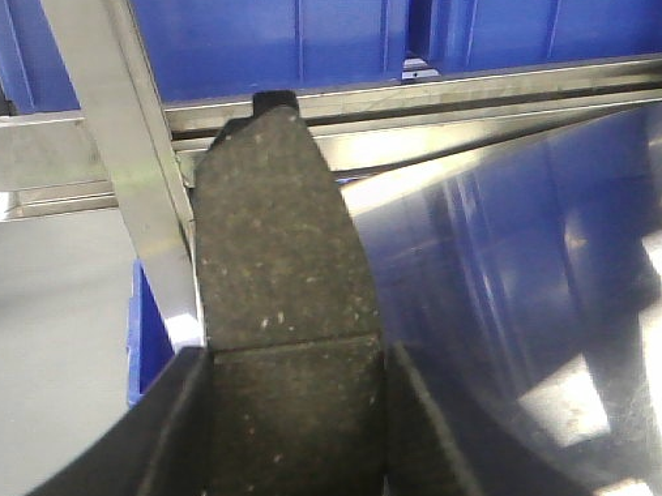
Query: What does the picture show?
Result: A close-up from a gripper camera shows a dark, textured finger or pad in front of metal rails, a shiny reflective surface and blue containers.
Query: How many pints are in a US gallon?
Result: Eight pints
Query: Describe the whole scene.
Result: A dark, rough-textured gripper part fills the lower middle of the view. Behind it are metal rails and a shiny surface with bluish reflections, with blue plastic containers along the top. A plain grey area is on the left.
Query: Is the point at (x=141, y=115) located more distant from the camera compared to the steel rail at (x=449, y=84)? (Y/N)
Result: N.
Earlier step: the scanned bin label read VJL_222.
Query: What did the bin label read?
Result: The bin label read VJL_222.
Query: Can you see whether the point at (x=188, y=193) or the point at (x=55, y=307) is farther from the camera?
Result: The point at (x=55, y=307).
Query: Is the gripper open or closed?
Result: It looks closed, though the view doesn't make it certain.
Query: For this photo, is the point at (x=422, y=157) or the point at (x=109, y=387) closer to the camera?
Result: The point at (x=422, y=157).
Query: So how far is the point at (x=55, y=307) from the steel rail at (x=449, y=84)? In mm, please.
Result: About 1627 millimeters.
